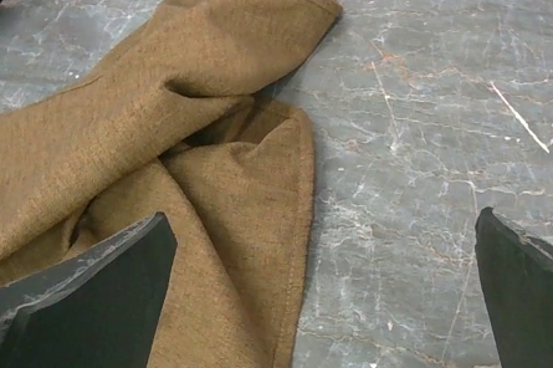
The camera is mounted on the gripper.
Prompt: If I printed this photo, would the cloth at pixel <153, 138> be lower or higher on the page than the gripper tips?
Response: higher

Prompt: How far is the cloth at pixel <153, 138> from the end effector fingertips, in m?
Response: 0.185

